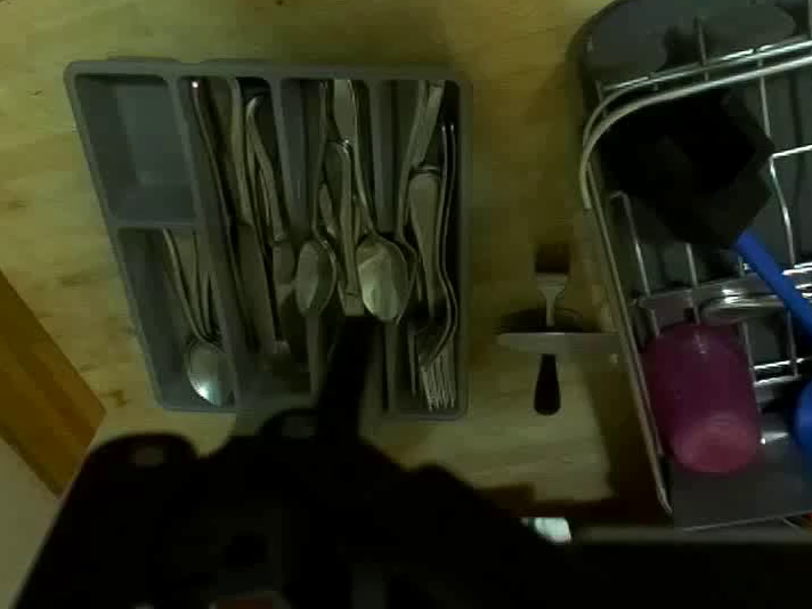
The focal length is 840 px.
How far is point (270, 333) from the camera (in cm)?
68.0
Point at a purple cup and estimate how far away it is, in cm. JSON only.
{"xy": [697, 376], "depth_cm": 55.6}
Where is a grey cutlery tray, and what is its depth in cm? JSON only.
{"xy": [149, 163], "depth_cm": 60.6}
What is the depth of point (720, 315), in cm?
57.9
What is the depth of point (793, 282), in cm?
55.3
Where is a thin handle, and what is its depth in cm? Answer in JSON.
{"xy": [545, 391], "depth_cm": 71.3}
